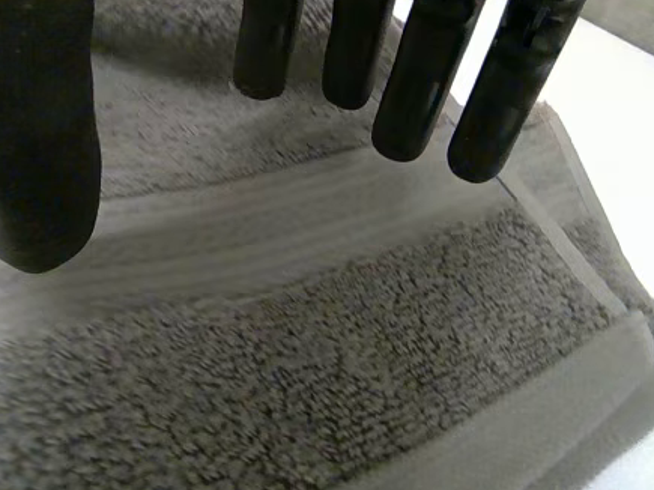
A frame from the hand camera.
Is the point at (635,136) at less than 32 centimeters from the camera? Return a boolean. False
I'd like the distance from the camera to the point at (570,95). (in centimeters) ~44.5 centimeters
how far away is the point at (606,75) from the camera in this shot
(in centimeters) ~48.7 centimeters
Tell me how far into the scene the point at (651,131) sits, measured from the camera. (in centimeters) ~43.4 centimeters
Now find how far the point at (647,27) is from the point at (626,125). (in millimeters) ~185 millimeters
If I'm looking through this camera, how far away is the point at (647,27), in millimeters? ~554 millimeters
